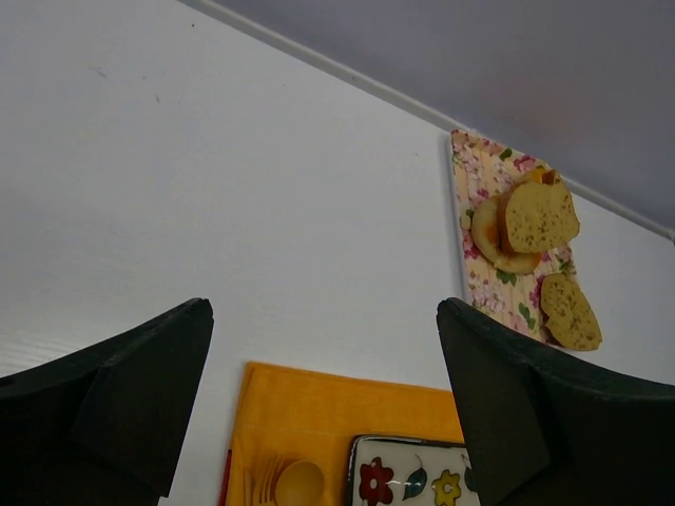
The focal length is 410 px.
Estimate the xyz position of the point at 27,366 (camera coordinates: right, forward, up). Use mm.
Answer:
(-215, 280, -74)

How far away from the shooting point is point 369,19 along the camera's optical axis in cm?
49.4

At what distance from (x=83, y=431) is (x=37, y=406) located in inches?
0.57

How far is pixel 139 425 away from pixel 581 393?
9.3 centimetres

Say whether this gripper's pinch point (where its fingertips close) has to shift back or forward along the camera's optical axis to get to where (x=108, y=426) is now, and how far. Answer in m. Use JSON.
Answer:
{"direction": "back", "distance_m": 0.066}

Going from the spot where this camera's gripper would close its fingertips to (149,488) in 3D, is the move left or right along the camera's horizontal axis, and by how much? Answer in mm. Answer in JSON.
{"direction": "left", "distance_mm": 42}

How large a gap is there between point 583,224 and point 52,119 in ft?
2.352

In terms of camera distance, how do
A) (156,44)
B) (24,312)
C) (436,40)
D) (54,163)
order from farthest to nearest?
(436,40)
(156,44)
(54,163)
(24,312)

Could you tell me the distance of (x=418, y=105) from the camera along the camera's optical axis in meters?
0.588

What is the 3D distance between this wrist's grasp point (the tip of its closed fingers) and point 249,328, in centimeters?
22.5

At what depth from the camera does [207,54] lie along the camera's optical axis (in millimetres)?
445

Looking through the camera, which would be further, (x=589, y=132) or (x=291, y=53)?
(x=589, y=132)

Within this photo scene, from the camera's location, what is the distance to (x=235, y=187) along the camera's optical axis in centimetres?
40.1

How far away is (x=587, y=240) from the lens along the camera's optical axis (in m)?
0.654

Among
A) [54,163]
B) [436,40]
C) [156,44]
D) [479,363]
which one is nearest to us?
[479,363]

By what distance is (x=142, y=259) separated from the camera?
339mm

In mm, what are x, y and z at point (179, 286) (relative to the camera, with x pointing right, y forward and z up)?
(-134, 344, -23)

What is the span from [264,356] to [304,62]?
1.185ft

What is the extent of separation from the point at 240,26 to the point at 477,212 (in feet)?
1.205

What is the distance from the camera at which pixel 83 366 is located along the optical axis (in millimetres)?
84

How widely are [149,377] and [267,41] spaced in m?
0.500

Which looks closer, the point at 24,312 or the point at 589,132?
the point at 24,312

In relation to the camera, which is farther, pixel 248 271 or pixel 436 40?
pixel 436 40

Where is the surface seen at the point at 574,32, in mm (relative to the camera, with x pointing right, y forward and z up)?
(276, 482, 268)

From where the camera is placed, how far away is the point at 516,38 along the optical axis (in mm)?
496

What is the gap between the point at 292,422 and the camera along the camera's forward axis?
341 mm

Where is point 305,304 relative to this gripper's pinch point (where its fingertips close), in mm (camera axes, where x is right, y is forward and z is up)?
(-27, 240, -26)
